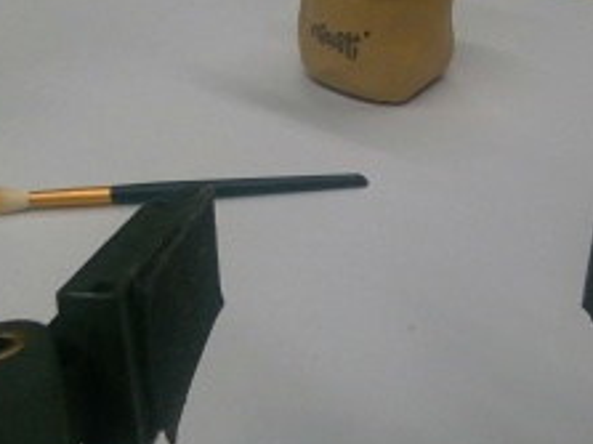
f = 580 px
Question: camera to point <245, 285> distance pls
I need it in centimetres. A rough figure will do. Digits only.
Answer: 21

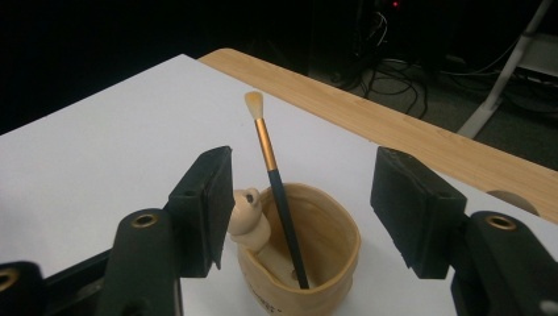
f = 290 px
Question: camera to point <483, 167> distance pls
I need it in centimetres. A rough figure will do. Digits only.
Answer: 32

